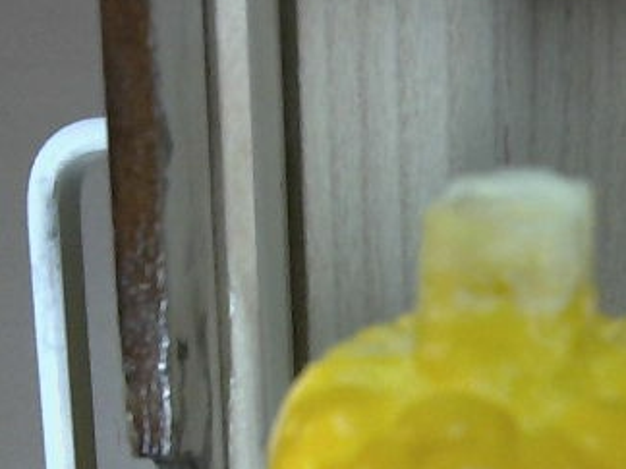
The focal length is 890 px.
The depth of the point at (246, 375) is fourteen centimetres.
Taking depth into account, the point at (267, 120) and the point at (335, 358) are five centimetres apart.
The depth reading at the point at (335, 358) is eleven centimetres.
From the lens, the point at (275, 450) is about eleven centimetres away.
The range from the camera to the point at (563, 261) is eleven centimetres.
